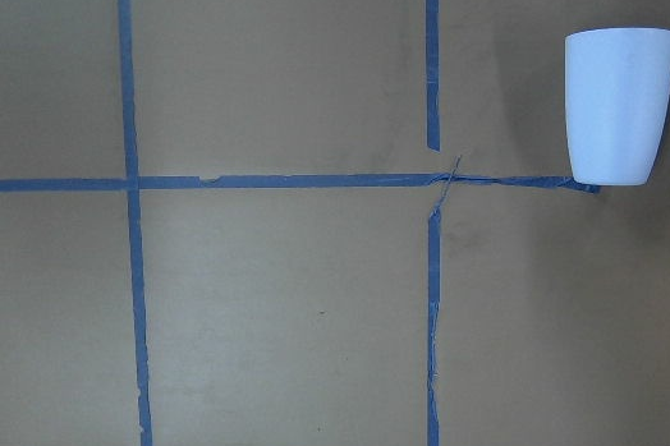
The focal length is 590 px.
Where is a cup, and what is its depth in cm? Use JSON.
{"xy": [618, 67], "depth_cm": 40.7}
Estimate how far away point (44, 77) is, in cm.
47.3
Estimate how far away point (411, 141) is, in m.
0.480
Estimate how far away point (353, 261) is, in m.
0.490
